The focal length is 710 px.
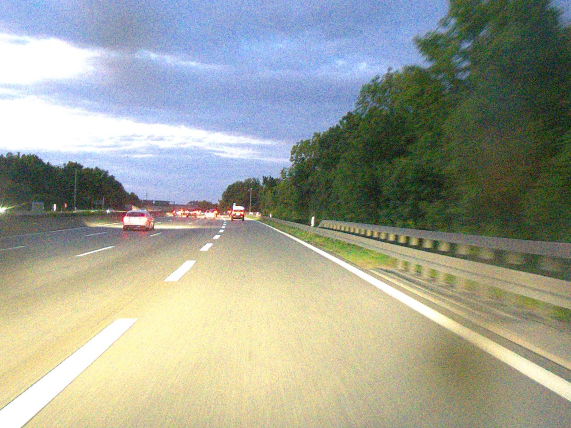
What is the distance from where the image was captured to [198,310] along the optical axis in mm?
11042

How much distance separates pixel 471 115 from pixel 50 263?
13.3 m

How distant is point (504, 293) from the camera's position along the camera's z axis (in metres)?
12.5

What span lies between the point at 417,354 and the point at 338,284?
24.2ft

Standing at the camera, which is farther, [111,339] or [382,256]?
[382,256]

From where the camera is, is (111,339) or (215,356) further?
(111,339)

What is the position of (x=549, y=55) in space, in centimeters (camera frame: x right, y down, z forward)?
(793, -455, 2154)

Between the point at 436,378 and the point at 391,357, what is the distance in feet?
3.25

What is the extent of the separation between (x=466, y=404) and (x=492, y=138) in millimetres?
16430

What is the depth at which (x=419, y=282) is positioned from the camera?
15.3m

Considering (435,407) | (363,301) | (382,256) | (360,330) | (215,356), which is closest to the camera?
(435,407)

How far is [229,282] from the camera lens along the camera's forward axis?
1541 centimetres

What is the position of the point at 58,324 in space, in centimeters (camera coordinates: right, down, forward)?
(-307, 143, 959)

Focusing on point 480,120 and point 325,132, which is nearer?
point 480,120

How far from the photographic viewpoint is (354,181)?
3591cm

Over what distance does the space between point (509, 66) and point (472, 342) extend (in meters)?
14.0

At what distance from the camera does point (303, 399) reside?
599cm

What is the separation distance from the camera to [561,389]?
6.30 m

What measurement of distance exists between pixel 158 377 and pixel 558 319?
5821 mm

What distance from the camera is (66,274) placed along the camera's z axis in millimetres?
17101

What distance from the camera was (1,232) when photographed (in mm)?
38675

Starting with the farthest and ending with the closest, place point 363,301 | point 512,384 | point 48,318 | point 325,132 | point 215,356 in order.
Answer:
point 325,132, point 363,301, point 48,318, point 215,356, point 512,384

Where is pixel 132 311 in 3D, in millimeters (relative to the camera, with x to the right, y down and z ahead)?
(-2357, 1428, 10943)
